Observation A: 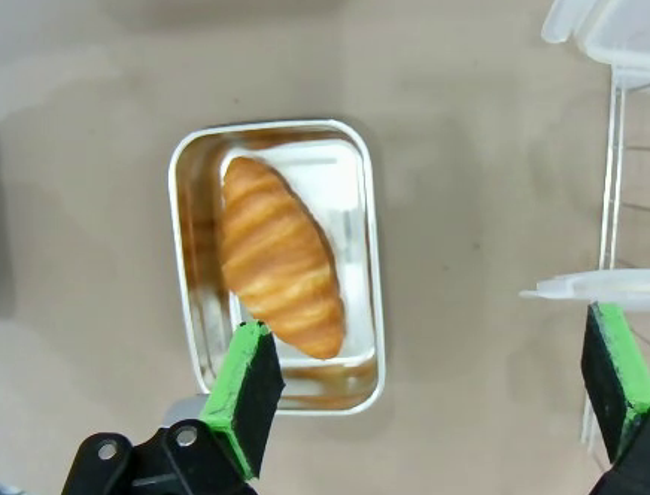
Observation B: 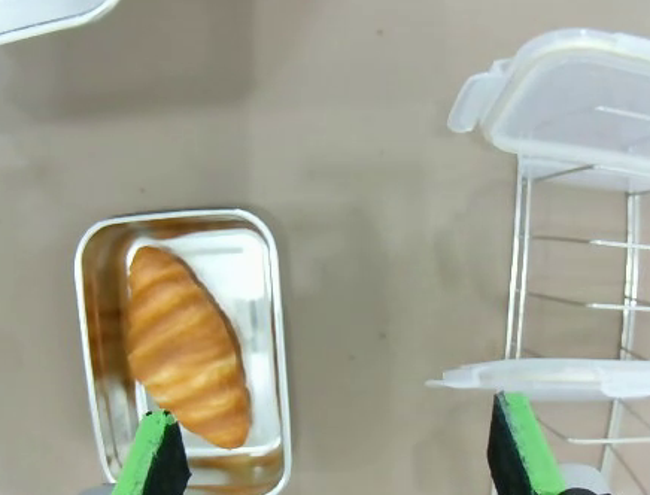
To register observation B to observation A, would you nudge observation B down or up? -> Up
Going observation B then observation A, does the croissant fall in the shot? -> No
